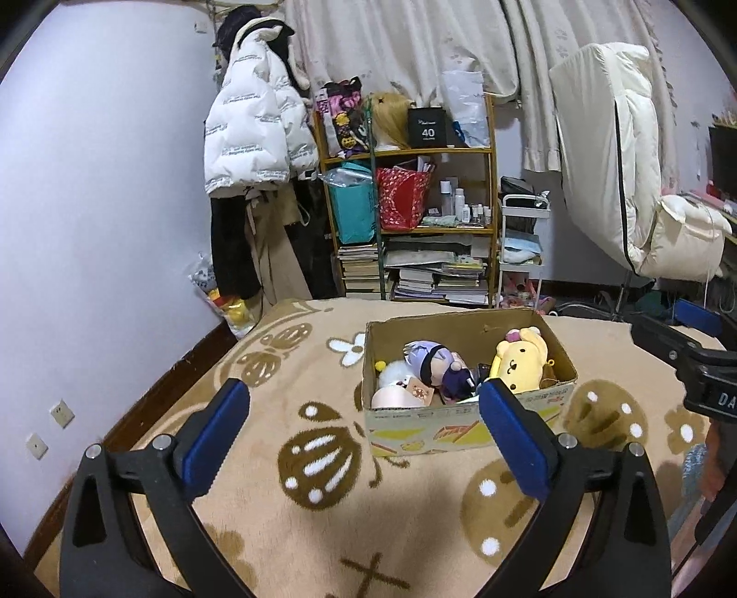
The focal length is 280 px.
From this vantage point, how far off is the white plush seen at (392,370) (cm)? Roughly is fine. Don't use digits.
Thirty-seven centimetres.

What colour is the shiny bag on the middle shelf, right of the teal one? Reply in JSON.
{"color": "red"}

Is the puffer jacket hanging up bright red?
No, it's white.

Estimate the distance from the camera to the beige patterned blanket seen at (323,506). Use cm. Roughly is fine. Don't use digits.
Twenty-six centimetres.

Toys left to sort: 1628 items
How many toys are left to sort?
There are 1628 items left to sort.

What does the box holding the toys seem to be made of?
It seems to be made of cardboard.

